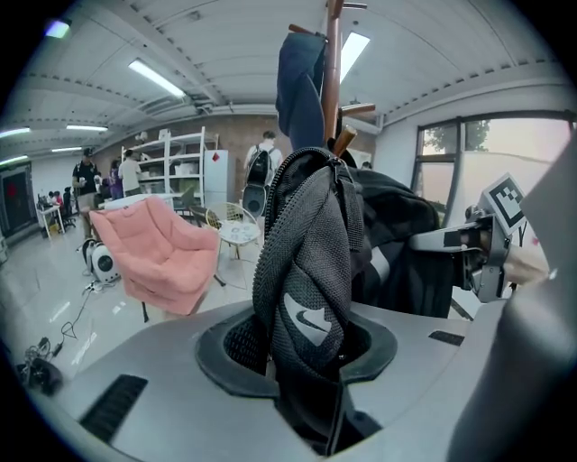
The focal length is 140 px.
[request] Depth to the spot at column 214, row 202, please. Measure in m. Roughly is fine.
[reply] 2.59 m
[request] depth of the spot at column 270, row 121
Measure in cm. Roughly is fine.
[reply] 261 cm
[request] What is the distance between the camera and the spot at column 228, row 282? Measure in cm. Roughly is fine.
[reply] 128 cm
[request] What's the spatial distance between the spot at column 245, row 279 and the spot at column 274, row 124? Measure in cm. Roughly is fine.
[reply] 321 cm
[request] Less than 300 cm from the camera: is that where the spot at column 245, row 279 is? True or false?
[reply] True
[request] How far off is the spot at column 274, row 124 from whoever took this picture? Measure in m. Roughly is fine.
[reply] 2.64 m
